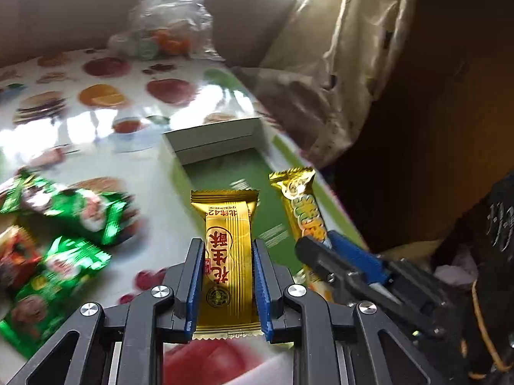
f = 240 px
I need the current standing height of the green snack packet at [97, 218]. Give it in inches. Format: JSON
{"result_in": 0.8}
